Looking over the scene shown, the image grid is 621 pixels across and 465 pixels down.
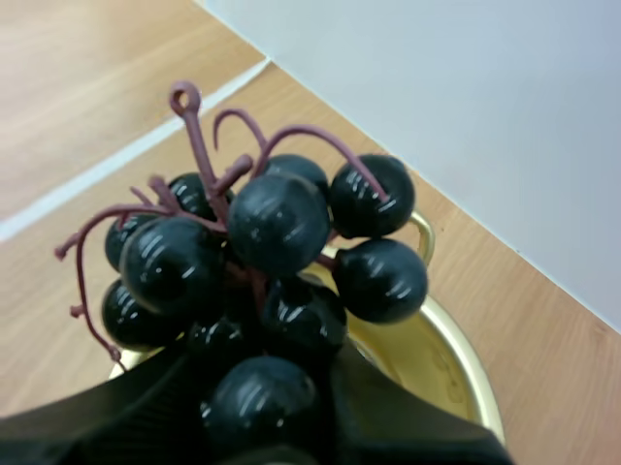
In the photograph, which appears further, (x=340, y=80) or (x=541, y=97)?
(x=340, y=80)

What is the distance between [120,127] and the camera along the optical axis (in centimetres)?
28.5

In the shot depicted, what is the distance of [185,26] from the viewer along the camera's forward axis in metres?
0.34

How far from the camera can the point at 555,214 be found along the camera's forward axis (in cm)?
24.4

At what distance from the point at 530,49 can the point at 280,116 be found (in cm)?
18.4

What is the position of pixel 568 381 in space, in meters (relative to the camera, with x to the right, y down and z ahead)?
(0.169, 0.097, 0.248)

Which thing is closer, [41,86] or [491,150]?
[491,150]

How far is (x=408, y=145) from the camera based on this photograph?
29.5cm

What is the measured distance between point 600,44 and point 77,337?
31.1cm

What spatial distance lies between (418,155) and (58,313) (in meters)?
0.27

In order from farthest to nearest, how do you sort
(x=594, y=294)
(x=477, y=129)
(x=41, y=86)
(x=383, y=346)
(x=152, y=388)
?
(x=41, y=86), (x=594, y=294), (x=477, y=129), (x=383, y=346), (x=152, y=388)

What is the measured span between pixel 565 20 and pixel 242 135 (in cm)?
21.5

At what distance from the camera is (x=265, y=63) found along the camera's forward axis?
1.104 feet

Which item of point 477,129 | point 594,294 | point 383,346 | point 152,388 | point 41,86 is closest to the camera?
point 152,388

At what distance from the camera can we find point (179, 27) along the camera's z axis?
34.1cm

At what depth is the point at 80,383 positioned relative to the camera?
0.21 m

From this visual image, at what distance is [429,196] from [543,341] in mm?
131

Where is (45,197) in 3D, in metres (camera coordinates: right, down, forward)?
(-0.182, -0.026, 0.251)

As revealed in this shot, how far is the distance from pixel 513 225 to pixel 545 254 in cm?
3.1

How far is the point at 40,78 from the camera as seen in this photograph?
29.4cm

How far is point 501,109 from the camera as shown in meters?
0.22

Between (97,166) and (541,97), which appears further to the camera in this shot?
(97,166)

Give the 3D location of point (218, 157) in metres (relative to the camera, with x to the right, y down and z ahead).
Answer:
(-0.073, -0.060, 0.286)
